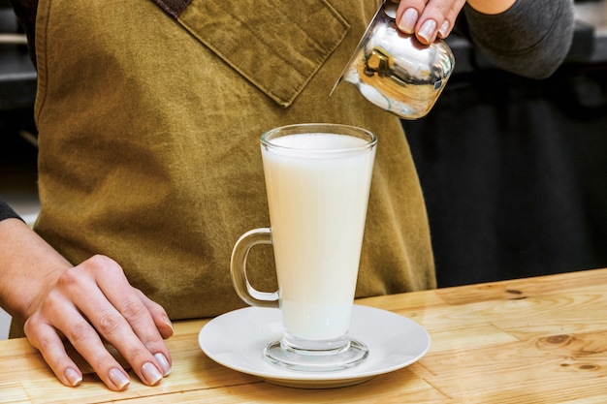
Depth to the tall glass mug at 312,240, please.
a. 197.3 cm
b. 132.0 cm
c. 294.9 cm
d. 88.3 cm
d
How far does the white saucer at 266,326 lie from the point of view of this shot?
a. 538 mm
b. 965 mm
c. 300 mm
b
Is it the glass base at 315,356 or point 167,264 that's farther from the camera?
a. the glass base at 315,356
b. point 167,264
b
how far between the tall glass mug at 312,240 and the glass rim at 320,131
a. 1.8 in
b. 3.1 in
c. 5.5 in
b
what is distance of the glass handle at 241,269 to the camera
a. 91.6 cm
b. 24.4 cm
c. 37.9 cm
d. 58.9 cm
a
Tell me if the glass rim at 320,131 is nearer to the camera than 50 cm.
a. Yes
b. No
b
